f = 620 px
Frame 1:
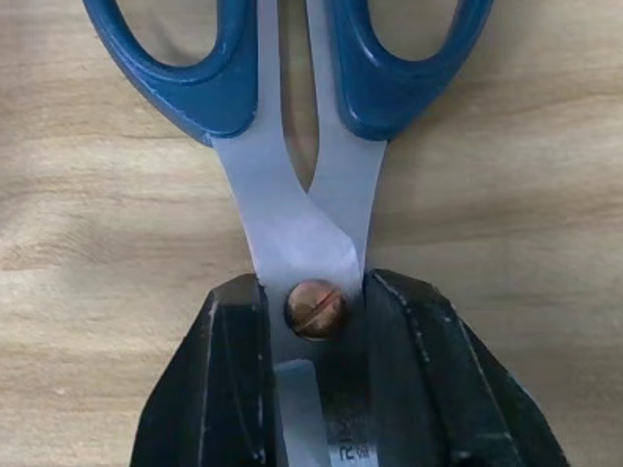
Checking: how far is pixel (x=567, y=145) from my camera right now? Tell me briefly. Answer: About 11.8 cm.
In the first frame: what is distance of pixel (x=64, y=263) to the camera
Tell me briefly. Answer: 11.3 cm.
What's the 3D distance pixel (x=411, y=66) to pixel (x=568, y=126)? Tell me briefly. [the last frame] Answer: Best guess: 3.4 cm.
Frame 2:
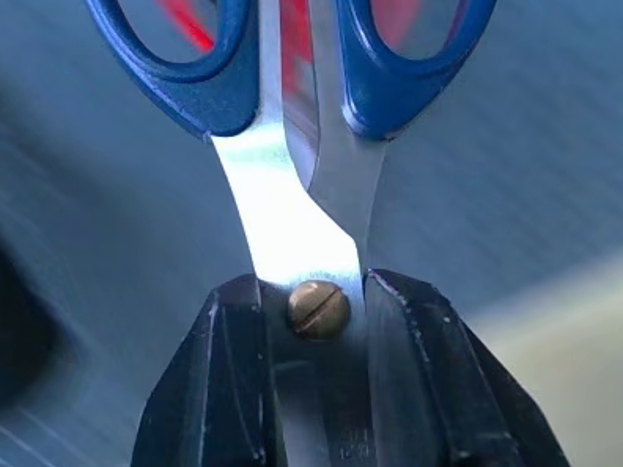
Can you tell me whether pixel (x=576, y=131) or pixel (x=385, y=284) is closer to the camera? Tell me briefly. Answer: That would be pixel (x=385, y=284).
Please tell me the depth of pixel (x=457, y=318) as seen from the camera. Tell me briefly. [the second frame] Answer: Around 8.4 cm.
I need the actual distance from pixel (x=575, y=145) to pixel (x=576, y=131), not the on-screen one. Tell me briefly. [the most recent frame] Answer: Best guess: 0.8 cm.
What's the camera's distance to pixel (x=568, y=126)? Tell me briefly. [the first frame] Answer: 11.9 cm from the camera.
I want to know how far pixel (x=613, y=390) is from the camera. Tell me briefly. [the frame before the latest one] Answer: Approximately 11.0 cm.
